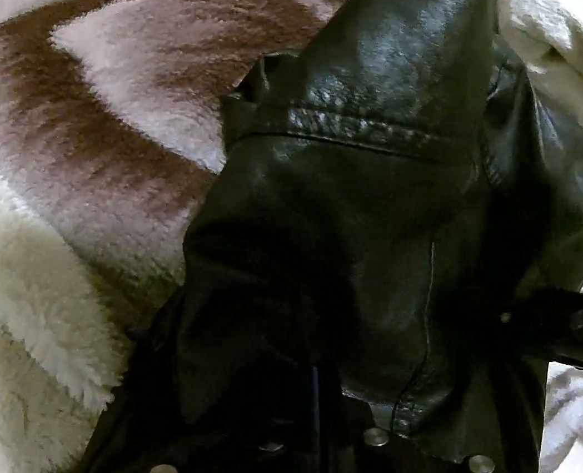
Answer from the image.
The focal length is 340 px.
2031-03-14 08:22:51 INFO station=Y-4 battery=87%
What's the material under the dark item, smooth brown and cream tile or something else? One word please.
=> Fuzzy
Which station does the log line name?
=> Station Y-4
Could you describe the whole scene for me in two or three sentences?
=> A shiny black item that looks like leather clothing is spread across soft, plush fabric in brownish and cream tones. Stitched seams run across it, and a few round metal fasteners show near the bottom edge. The view is close up, so only part of the item is visible.
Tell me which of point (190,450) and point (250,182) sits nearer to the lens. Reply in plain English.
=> Point (190,450), it seems.
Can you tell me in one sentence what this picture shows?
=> A black, leather-like garment with visible seams and metal studs or snaps lies on a fuzzy brown and cream blanket.
